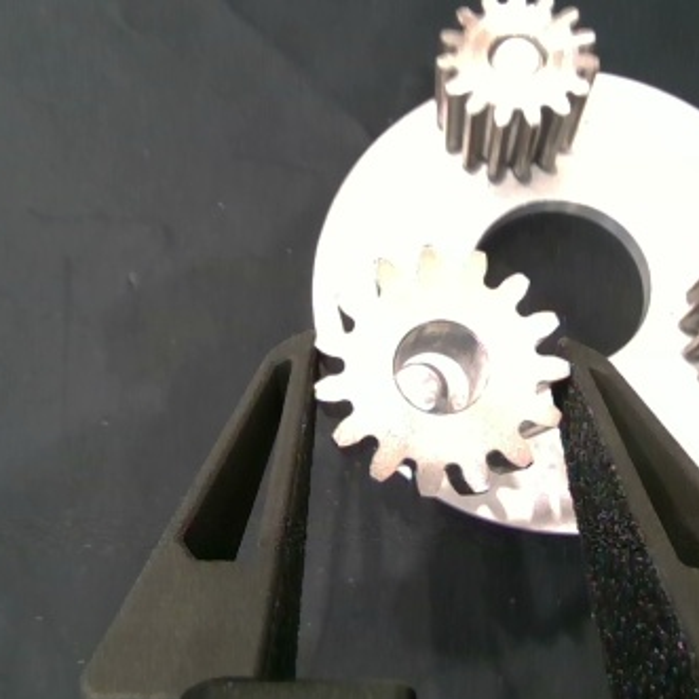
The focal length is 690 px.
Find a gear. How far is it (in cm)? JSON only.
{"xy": [516, 66], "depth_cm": 18.5}
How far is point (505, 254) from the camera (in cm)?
21.0
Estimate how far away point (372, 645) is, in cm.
18.4
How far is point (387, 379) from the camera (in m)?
0.108
